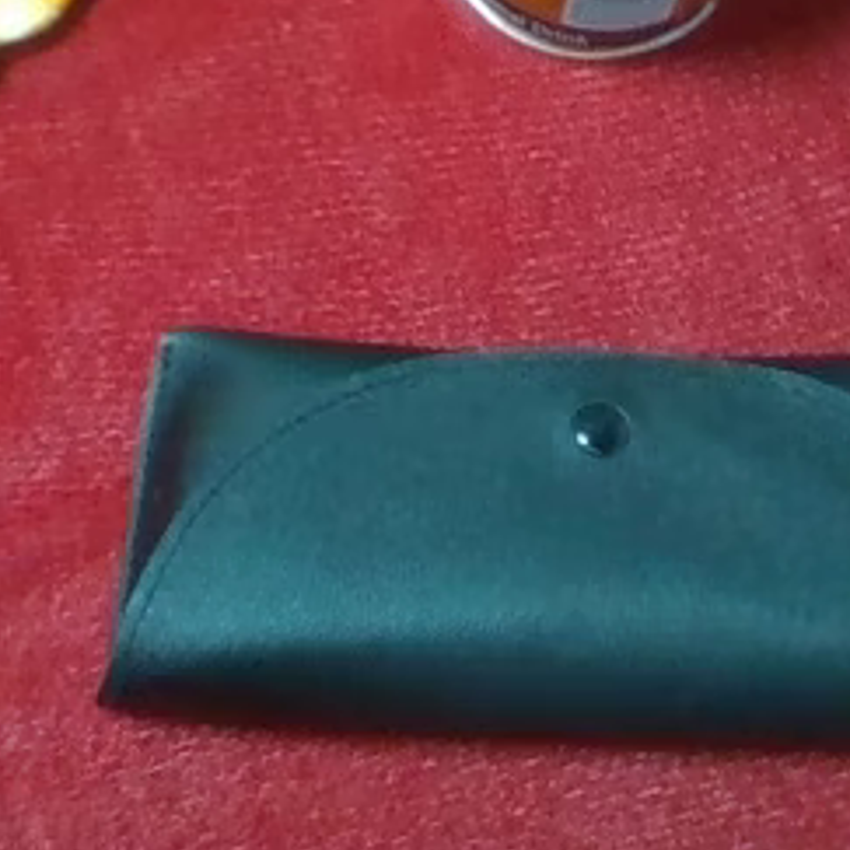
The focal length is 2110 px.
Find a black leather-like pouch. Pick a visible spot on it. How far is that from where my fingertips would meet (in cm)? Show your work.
Where the fingertips would meet: at (343, 695), depth ~ 12.4 cm
Black leather-like pouch: at (386, 540), depth ~ 36.3 cm
Ahead = object depth - fingertip depth = 36.3 - 12.4 = 23.9 cm
Right of the fingertips ~ 1.4 cm
Down from the fingertips ~ 3.2 cm
Distance = sqrt(ahead**2 + right**2 + down**2) = sqrt(23.9**2 + 1.4**2 + 3.2**2) = 24.2 cm
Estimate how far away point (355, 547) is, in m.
0.362
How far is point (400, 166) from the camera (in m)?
0.420
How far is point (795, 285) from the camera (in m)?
0.414
